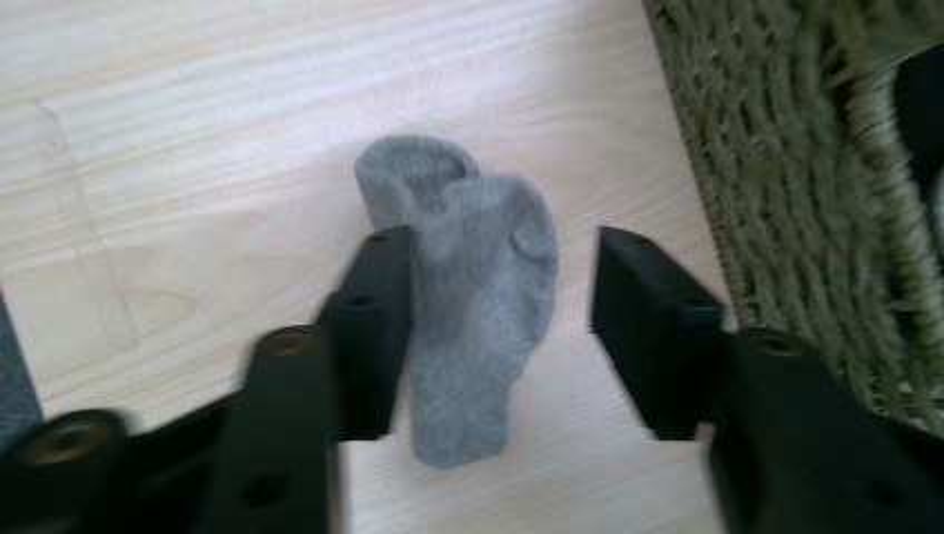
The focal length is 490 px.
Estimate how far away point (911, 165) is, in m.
0.108
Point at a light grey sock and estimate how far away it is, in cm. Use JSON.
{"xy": [408, 165], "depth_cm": 16.5}
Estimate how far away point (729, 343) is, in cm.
7.6
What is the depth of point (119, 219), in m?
0.164
